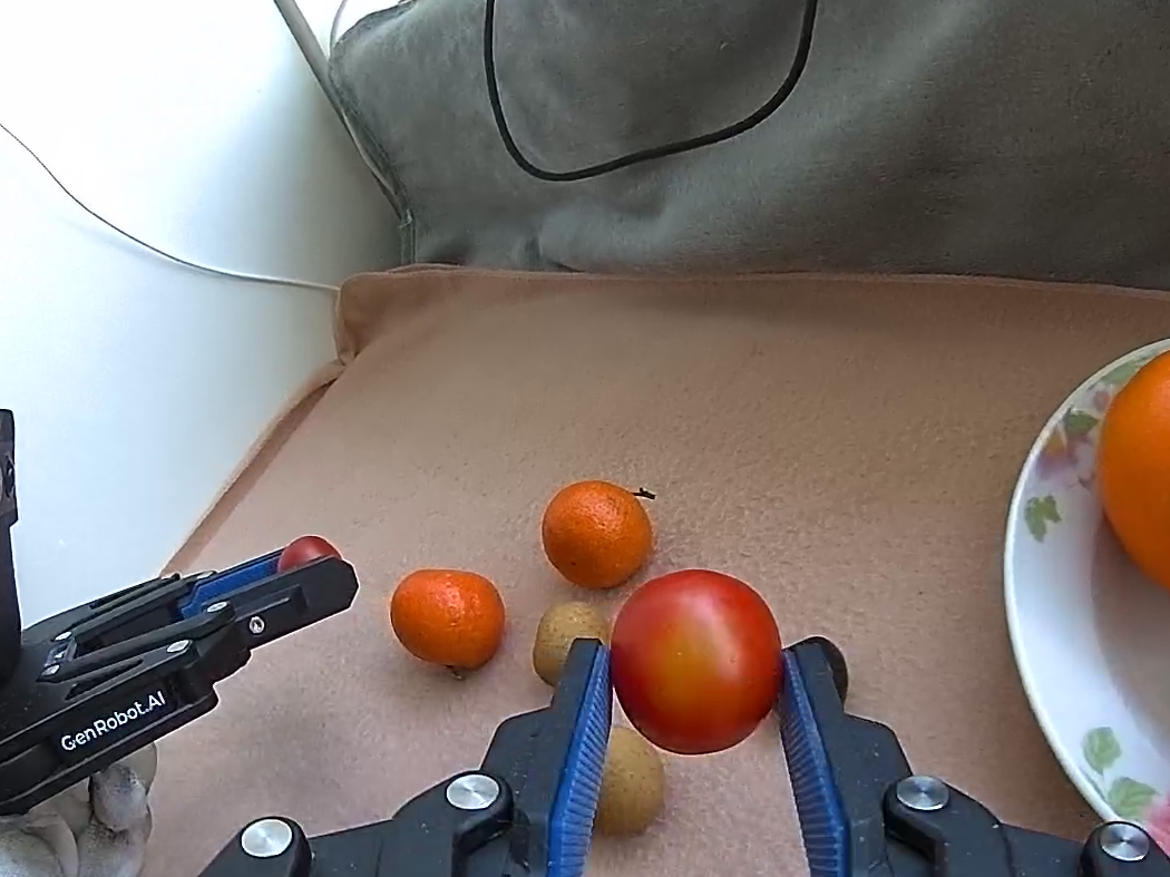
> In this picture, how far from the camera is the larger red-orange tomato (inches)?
approximately 4.2 inches
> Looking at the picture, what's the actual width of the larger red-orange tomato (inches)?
approximately 1.1 inches
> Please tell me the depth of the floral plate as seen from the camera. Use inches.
approximately 5.9 inches
